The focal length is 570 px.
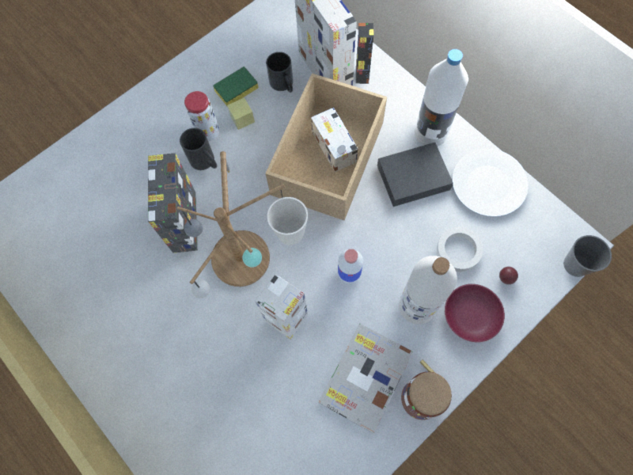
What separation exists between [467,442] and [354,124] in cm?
123.8

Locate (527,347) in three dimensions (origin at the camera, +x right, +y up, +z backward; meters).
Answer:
(0.797, -0.417, -2.141)

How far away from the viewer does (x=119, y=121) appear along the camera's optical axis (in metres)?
1.528

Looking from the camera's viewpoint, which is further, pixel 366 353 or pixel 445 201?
pixel 445 201

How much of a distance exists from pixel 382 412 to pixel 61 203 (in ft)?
3.106

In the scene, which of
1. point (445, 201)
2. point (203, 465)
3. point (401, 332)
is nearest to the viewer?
point (203, 465)

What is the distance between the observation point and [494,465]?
200.0cm

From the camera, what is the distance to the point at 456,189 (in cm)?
141.3

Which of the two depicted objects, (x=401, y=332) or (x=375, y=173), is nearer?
(x=401, y=332)

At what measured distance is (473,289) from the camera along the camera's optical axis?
1.320 metres

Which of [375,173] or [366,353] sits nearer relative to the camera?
[366,353]

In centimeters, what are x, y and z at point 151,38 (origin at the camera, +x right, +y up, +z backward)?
(-78.6, 94.8, -269.9)

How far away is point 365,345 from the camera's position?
4.228 feet

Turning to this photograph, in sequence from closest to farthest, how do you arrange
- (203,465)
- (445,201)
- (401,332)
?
(203,465) → (401,332) → (445,201)

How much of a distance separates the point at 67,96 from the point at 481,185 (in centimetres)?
200.9

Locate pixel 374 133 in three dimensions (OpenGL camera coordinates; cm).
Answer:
(14.3, 25.6, -139.7)

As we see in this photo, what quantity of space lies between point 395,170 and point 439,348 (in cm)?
44.4

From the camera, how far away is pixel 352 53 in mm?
1372

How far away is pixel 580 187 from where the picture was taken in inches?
63.74

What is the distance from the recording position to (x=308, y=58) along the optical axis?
1.533 meters

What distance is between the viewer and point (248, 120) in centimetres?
149.5

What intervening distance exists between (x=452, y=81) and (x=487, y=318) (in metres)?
0.541

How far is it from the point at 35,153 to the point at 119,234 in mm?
1362
